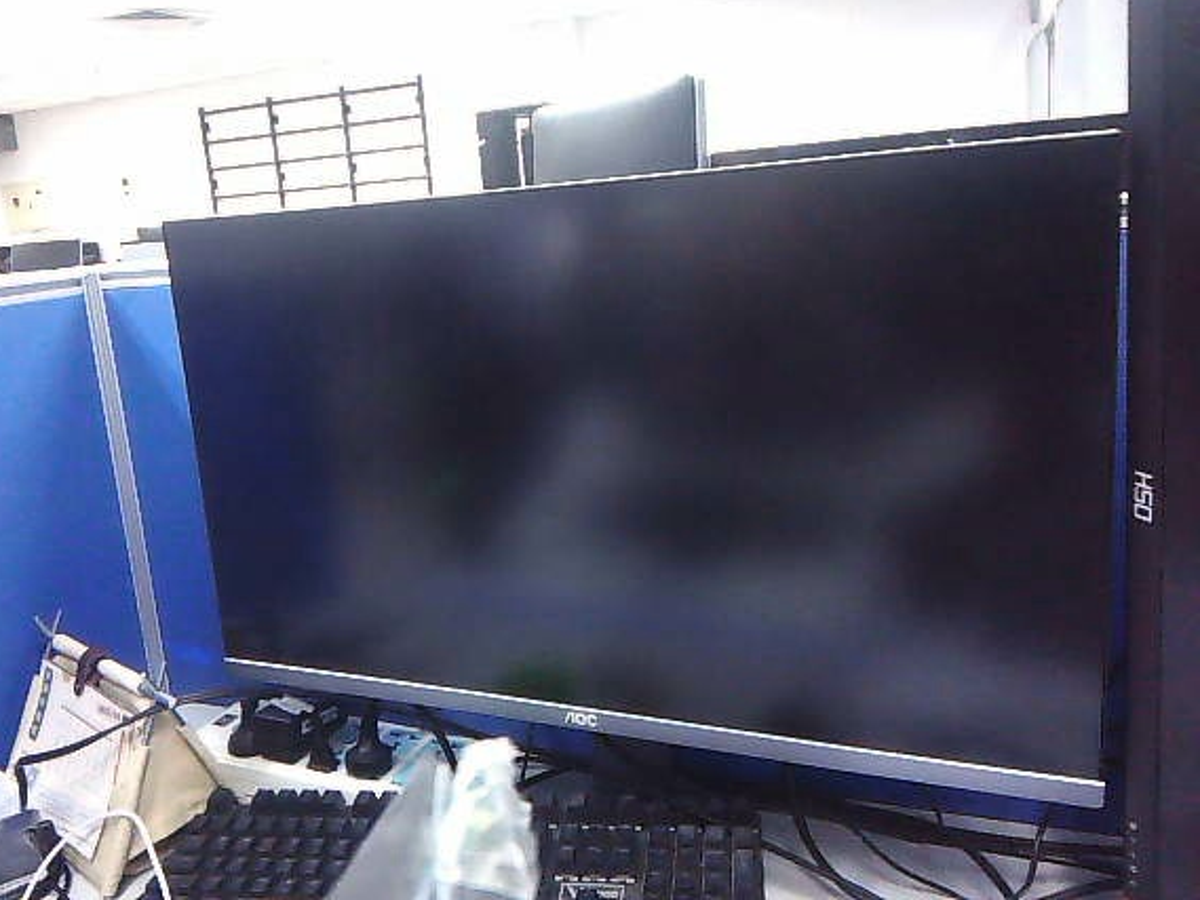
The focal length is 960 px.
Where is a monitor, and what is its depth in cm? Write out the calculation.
Location: (673, 460)
Edge pixels: (197, 440), (1112, 458)
Apparent size = sqrt((1112 - 197)**2 + (458 - 440)**2) = 915 px
True size ~ 60.9 cm
Distance from the camera = focal length * true size / apparent size = 960 * 60.9 / 915 = 63.9 cm
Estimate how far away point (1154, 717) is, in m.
0.52
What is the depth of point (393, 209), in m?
0.64
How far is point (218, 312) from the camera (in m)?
0.71
